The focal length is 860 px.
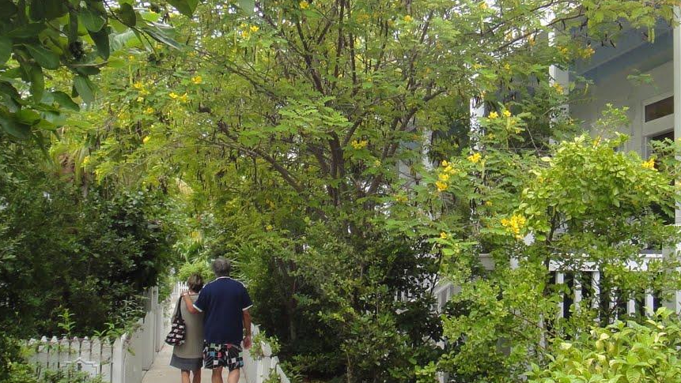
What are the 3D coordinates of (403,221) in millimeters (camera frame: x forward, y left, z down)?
(5680, -420, 201)

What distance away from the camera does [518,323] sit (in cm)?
467

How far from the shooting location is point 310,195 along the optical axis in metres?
7.74

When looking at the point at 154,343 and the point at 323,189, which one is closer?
the point at 323,189

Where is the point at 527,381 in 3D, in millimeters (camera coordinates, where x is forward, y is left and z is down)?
(4482, -988, 1005)

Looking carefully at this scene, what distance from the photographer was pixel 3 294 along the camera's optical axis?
798cm

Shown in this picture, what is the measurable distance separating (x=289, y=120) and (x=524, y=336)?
2.43 metres

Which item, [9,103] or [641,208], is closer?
[9,103]

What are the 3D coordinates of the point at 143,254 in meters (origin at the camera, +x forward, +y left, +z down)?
(12.61, 2.89, 0.93)

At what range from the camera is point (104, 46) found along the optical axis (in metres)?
2.81

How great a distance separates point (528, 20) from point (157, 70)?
115 inches

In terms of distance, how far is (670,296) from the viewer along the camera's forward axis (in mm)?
4881

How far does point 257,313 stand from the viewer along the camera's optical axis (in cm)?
1226

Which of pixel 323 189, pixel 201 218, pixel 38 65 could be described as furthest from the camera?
pixel 201 218

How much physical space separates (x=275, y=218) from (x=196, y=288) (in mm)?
2385

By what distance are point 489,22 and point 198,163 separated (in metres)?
3.05

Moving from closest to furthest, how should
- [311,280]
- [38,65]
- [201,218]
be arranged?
[38,65] → [311,280] → [201,218]

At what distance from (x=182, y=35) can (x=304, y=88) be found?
1.08 metres

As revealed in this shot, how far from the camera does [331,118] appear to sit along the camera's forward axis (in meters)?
6.19

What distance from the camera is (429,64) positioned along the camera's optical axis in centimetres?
656

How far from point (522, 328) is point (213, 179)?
516 centimetres

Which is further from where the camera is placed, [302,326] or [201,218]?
[201,218]

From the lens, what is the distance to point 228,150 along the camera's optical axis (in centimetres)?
811
